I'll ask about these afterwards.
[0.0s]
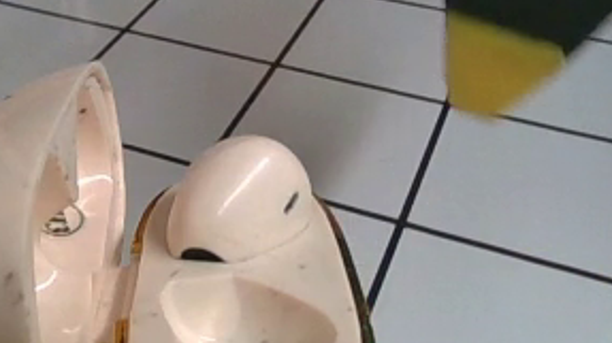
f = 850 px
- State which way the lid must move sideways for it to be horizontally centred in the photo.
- right
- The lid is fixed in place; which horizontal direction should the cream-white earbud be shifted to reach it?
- left
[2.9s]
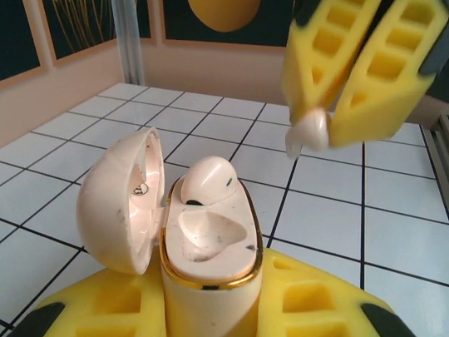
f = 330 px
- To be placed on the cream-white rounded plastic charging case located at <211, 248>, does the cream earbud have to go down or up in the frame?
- down
